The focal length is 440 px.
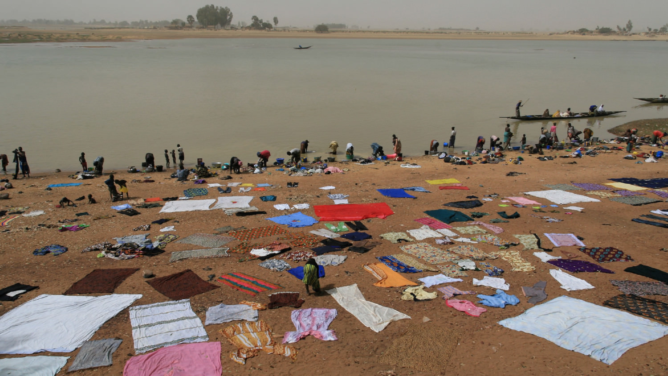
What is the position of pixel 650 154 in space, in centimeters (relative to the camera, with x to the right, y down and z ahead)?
(1532, -159, 2119)

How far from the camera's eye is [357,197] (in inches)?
624

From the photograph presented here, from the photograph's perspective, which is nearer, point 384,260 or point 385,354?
point 385,354

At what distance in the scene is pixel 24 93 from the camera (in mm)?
39500

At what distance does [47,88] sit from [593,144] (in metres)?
46.9

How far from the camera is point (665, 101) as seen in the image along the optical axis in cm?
3966

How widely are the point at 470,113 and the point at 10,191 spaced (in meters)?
30.7

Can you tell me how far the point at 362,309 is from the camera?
8.35 m

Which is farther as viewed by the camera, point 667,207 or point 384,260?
point 667,207

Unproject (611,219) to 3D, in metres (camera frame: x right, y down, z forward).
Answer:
(8.42, 0.95, 13.29)

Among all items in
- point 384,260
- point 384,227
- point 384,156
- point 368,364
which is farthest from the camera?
point 384,156

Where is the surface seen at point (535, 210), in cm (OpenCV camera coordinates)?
(653, 72, 1420)

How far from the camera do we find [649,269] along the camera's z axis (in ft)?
31.8

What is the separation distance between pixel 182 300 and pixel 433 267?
5.61 m

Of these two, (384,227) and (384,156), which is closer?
(384,227)

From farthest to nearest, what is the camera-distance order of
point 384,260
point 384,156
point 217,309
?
point 384,156 → point 384,260 → point 217,309

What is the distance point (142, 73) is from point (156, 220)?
155 feet

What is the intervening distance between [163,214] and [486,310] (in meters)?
10.5

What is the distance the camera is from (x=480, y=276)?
32.1 ft

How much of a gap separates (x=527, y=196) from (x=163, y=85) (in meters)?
40.8

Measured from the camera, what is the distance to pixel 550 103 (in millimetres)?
40344

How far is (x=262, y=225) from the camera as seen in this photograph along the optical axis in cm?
1330

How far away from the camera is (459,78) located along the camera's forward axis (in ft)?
184
